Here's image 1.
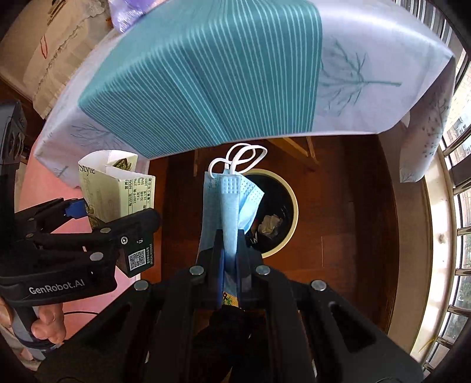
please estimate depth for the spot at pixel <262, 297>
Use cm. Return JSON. {"answer_cm": 6.8}
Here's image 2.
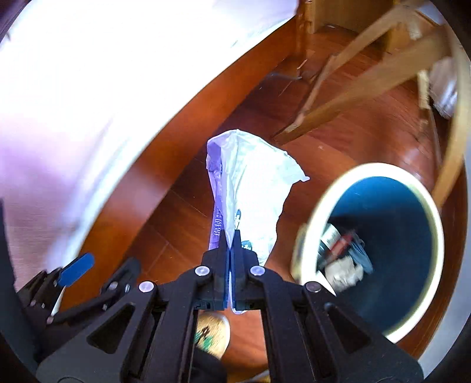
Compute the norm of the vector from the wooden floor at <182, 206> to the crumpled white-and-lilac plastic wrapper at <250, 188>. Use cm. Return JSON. {"answer_cm": 35.5}
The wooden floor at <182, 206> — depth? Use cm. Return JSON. {"answer_cm": 46.5}
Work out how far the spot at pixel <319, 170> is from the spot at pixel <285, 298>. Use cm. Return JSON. {"answer_cm": 43.3}
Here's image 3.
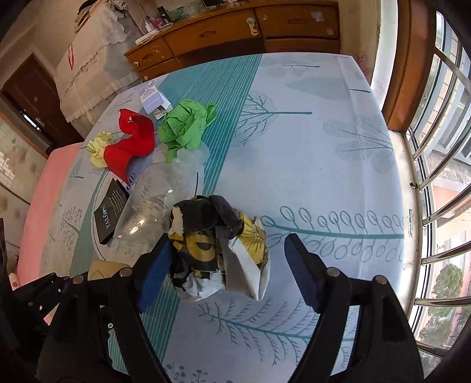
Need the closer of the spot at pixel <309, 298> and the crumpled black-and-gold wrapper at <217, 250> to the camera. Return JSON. {"answer": "spot at pixel <309, 298>"}
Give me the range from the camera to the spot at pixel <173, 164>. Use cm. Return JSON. {"answer_cm": 15.8}
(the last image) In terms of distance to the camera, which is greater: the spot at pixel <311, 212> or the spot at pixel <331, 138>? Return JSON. {"answer": "spot at pixel <331, 138>"}
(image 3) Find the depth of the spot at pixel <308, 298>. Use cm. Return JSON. {"answer_cm": 6.9}
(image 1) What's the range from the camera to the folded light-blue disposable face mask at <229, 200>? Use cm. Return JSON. {"answer_cm": 9.9}
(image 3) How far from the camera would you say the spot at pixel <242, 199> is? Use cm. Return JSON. {"answer_cm": 15.9}
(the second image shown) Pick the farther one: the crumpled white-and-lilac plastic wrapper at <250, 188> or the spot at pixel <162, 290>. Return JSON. {"answer": "crumpled white-and-lilac plastic wrapper at <250, 188>"}
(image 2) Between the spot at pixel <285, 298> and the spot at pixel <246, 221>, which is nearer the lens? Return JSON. {"answer": "spot at pixel <285, 298>"}
